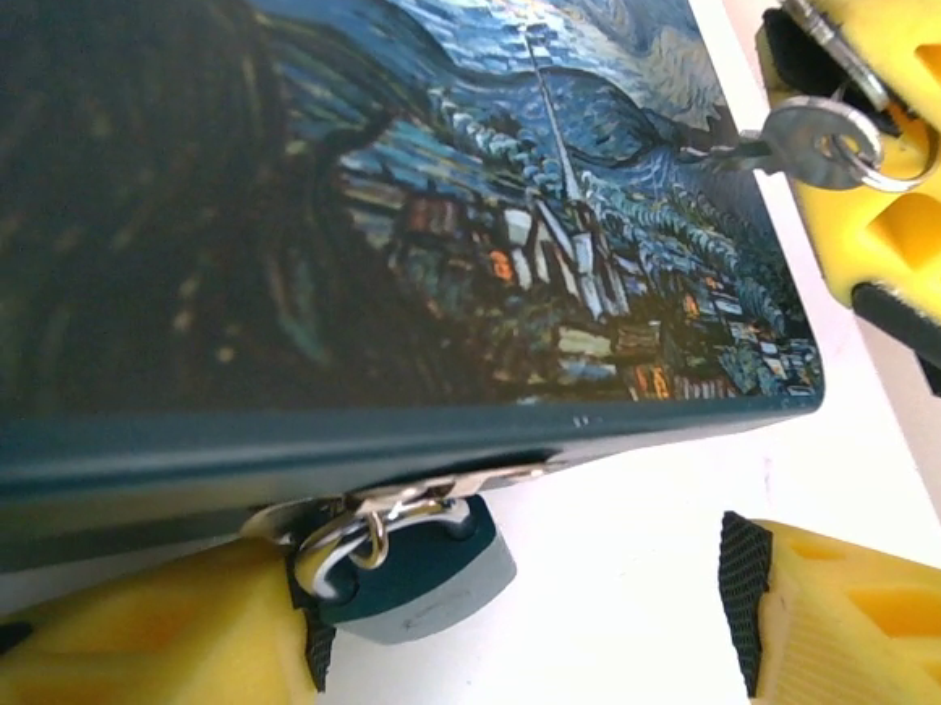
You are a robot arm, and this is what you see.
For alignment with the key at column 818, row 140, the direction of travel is right.
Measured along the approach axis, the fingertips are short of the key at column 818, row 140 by 0.010 metres.
